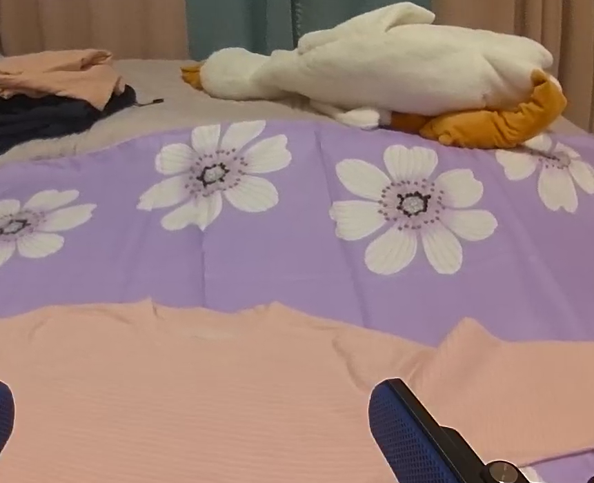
lens-to-point at column 326, row 468 distance: 26cm
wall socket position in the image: not found
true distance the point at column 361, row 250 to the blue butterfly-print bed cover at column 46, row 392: not in this picture
pixel of the white plush goose: column 390, row 70
range to the point at column 207, row 408: 30cm
